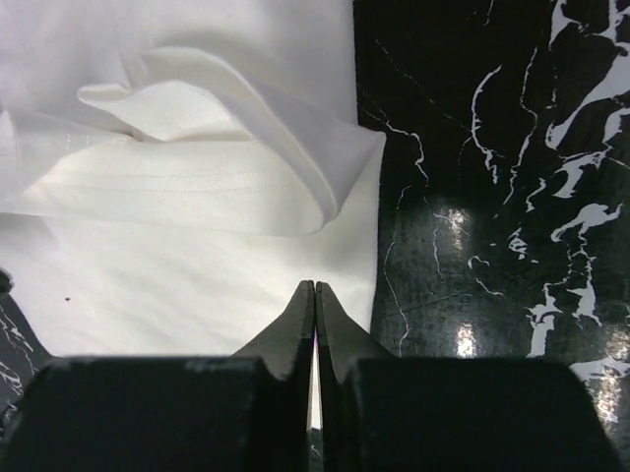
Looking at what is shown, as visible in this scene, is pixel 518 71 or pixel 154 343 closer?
pixel 518 71

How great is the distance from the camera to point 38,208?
0.590ft

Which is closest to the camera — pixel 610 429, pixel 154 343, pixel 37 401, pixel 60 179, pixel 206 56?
pixel 37 401

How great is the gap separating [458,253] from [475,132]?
0.051m

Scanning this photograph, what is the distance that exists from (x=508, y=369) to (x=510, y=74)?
120mm

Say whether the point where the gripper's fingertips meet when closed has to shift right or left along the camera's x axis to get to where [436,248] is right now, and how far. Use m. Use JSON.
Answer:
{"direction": "right", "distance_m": 0.052}

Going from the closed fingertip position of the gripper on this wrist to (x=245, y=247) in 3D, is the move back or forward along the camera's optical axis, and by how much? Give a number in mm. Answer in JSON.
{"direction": "forward", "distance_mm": 26}

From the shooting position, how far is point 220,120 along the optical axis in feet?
0.404

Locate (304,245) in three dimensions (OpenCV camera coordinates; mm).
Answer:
(-6, 2, 165)

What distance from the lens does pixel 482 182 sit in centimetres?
14.4

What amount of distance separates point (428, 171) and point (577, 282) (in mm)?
75

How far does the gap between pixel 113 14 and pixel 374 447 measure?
16.3 centimetres

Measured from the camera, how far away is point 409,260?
0.559 ft

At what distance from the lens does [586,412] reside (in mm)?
32

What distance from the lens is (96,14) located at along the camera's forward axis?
5.52 inches

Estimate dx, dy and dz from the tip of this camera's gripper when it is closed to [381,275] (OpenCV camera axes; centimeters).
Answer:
(3.1, -0.3, 3.0)

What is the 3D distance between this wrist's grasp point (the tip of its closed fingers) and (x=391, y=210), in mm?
46

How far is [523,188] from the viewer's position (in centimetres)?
14.1

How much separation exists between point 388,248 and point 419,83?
69mm

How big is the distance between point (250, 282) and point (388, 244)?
0.221 ft

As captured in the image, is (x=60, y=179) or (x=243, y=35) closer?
(x=243, y=35)

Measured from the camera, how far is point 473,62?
125 millimetres

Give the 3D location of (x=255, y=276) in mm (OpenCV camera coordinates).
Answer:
(-30, 17, 182)

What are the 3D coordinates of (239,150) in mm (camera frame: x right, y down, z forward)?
(-27, -30, 131)

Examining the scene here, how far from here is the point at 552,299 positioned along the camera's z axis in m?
0.160

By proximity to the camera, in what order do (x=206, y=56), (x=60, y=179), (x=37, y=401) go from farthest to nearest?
(x=60, y=179) > (x=206, y=56) > (x=37, y=401)

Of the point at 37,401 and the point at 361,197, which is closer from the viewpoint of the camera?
the point at 37,401
